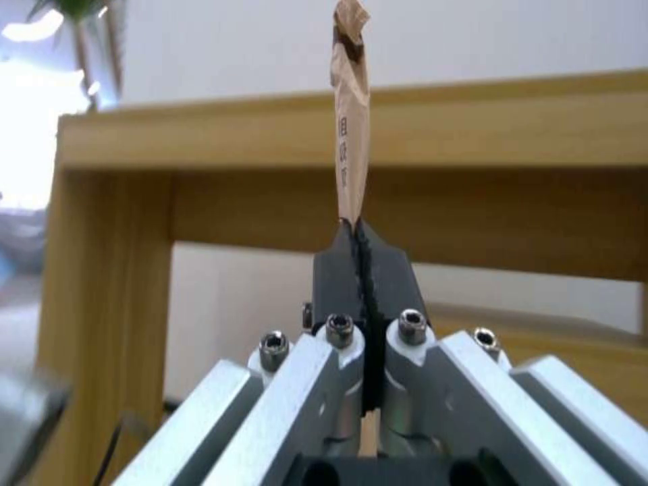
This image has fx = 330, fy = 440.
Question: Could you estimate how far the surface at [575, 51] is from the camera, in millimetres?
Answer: The surface at [575, 51] sits about 1030 millimetres away.

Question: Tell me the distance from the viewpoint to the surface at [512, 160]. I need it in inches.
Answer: It's about 19.6 inches away.

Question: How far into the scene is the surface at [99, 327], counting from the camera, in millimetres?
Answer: 849 millimetres from the camera.

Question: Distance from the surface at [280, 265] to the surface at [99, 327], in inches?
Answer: 22.4 inches

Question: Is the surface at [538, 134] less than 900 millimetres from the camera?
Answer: Yes

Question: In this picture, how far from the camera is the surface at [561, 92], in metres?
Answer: The surface at [561, 92] sits about 0.478 metres away.

